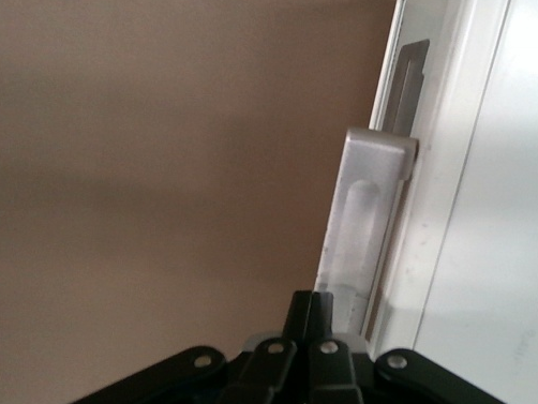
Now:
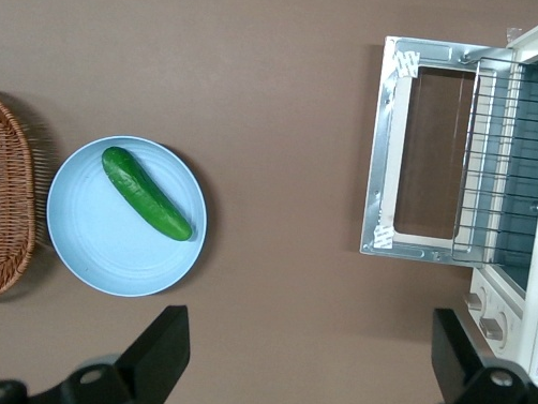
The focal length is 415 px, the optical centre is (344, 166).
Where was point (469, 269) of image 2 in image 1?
hidden
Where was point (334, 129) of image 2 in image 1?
[100, 111]
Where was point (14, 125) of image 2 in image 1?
out of view
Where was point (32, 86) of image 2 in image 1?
out of view
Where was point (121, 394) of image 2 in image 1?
on the gripper
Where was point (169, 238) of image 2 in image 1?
out of view
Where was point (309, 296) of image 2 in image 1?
[71, 366]
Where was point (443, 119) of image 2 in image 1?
[290, 109]
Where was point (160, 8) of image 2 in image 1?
out of view
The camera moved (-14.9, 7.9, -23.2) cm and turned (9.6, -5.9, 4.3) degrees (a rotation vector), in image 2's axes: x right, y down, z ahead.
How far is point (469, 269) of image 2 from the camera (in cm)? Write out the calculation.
Match in image 1: hidden, so can't triangulate
Depth ≈ 59.4 cm
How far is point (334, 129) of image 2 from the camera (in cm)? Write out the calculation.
Match in image 1: (100, 111)
Lens distortion: small
With the camera's turn undone = (100, 111) rotated by (-9.6, 5.9, -4.3) degrees = (155, 198)
Disparity in x = 155 − 334 = -179 px
Pixels from centre = 155 − 344 = -189 px
Depth = (focal length × move right − pixels from centre × move ahead) / disparity = (415 × (-14.9) − (-189) × (-23.2)) / (-179) = (-6183.5 − 4384.8) / (-179) = -10568.3 / (-179) = 59.0 cm
